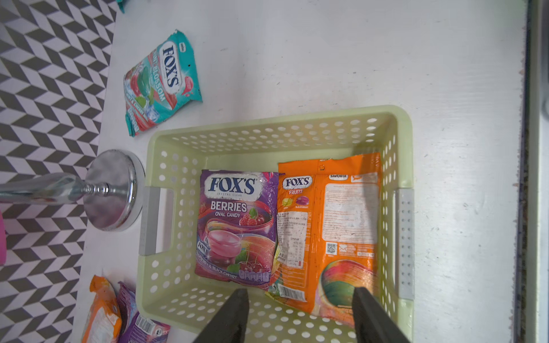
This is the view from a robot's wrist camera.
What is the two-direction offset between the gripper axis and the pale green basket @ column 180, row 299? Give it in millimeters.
143 mm to the left, 151 mm down
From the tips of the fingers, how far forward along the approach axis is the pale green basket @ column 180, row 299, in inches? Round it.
4 in
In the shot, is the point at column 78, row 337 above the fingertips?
nope
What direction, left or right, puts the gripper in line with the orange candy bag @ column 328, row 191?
right
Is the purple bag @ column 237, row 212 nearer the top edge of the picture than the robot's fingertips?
yep
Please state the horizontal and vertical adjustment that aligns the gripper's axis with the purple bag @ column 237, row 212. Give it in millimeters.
69 mm to the left, 61 mm down
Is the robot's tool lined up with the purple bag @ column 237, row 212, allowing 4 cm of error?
nope
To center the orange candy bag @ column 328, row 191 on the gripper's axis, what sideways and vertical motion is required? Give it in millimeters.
47 mm to the right, 23 mm down
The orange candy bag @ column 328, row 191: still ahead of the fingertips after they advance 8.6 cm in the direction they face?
yep
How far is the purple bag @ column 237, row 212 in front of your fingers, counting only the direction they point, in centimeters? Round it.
15 cm
